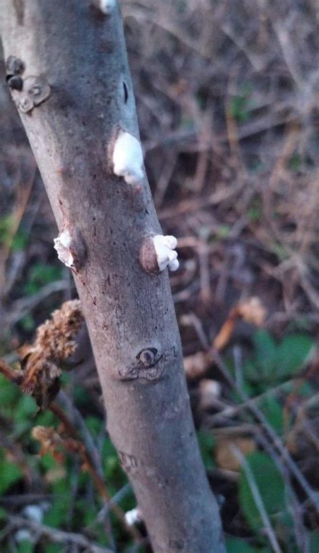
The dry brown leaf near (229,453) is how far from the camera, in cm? The camera is 31.8 cm from the dry brown leaf near (229,453).
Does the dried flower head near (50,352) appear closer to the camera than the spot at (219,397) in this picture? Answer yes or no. Yes.
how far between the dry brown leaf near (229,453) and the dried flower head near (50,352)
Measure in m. It comes to 0.147 m.
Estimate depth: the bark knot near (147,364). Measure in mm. The depth is 189 mm.
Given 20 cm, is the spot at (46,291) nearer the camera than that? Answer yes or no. No.
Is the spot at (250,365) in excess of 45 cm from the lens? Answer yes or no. No.
